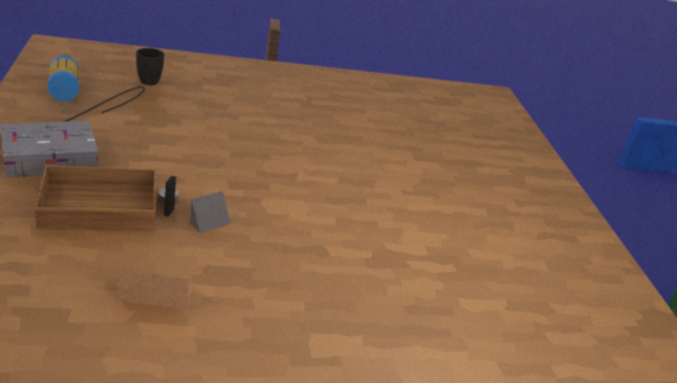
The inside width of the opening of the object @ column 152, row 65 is 4.5 cm.
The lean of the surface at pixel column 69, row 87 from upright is 0 deg.
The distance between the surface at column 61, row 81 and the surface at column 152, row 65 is 17.7 cm.
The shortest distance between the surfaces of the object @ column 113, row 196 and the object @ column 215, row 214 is 5.0 cm.
